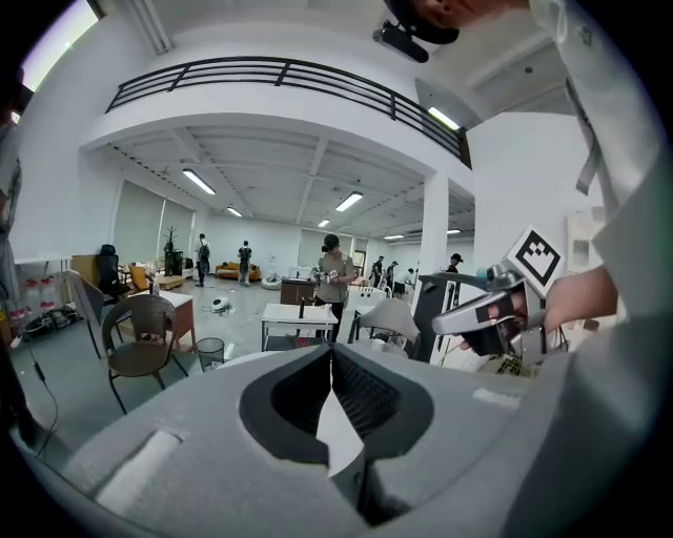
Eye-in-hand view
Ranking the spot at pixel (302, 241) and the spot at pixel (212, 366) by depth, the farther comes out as the spot at pixel (302, 241).
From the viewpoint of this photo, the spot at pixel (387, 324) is 1.29 meters away.
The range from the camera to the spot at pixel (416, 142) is 1.55 meters.
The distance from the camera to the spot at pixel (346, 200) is 3.08 meters.
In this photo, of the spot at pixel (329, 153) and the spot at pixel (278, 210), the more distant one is the spot at pixel (278, 210).
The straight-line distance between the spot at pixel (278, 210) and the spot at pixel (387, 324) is 4.61 meters.
